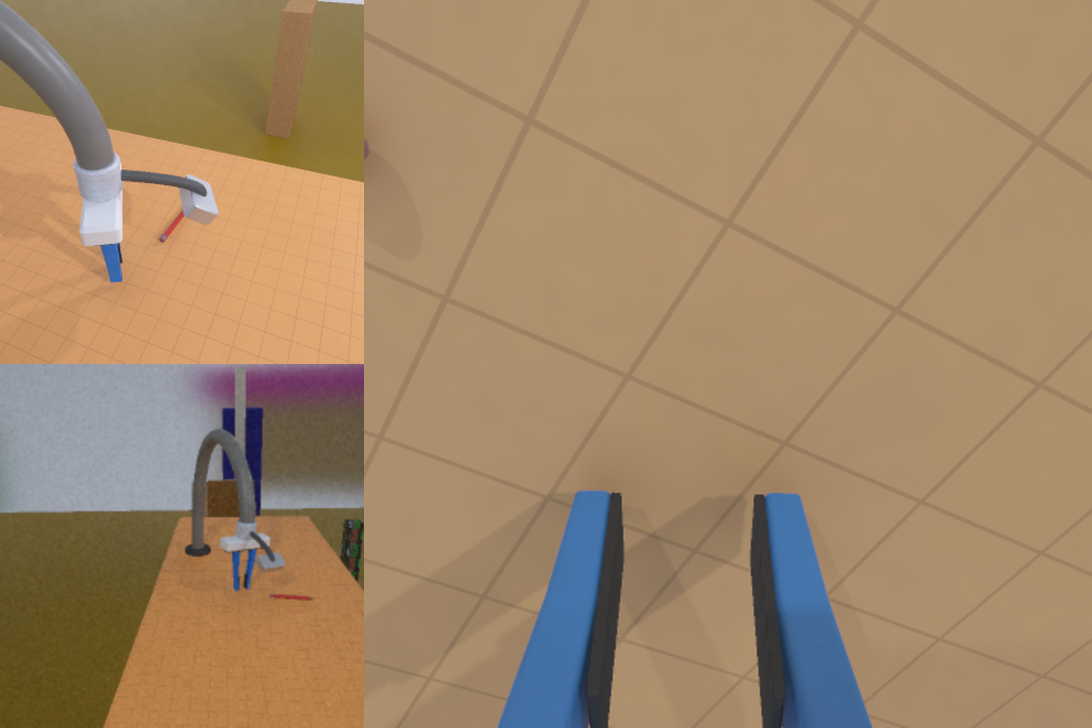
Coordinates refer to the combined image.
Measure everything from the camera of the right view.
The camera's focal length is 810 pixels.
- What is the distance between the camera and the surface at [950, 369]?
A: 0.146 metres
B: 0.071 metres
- A
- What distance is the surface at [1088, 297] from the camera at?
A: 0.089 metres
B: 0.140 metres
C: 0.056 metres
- B
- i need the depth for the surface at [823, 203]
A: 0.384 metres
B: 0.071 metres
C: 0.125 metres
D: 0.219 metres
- C
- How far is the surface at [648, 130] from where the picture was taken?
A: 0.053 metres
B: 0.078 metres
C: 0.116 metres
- C
